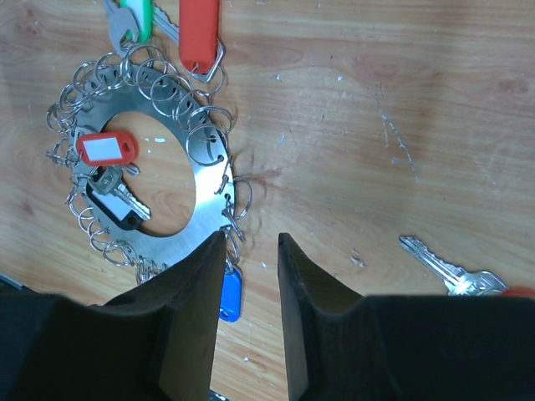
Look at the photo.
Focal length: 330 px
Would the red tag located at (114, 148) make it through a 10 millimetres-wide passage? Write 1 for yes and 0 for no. 0
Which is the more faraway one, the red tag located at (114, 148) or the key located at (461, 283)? The red tag
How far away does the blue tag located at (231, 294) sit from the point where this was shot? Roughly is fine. Roughly 216 millimetres
